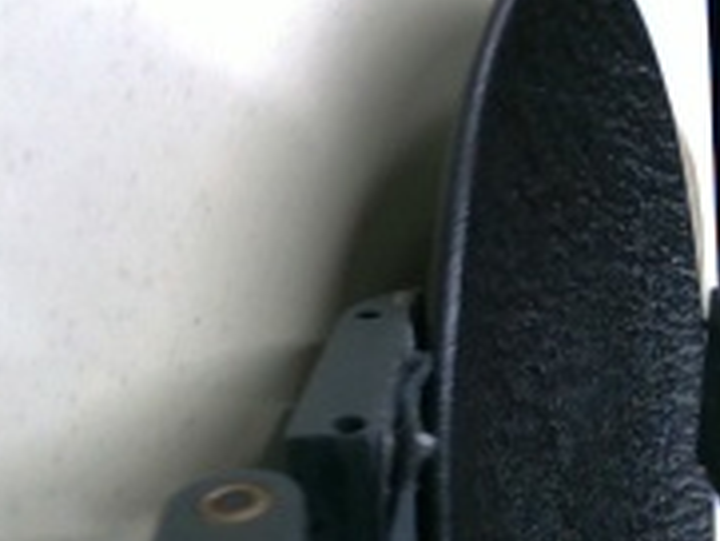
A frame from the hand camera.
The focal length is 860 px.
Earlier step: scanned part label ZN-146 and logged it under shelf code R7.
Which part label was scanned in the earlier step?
The part label scanned was ZN-146.
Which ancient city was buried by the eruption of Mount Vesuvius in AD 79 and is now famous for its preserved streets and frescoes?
The city was Pompeii, in what is now southern Italy.
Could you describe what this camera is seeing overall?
A large black object with a rough, textured face and a smooth rim fills much of the right side. Beside it, near the bottom, are dark grey mechanical parts with holes, one of them ringed in a brass colour. The rest is a pale, lightly speckled surface with soft shadows, and the picture is rather blurry.
What distance separates the point at (626, 260) from the camera?
200 mm.
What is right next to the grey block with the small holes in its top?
A large black textured object
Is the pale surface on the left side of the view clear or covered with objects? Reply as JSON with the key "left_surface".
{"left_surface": "clear"}
Camera distance of the point @ (570, 423)?
168 mm.
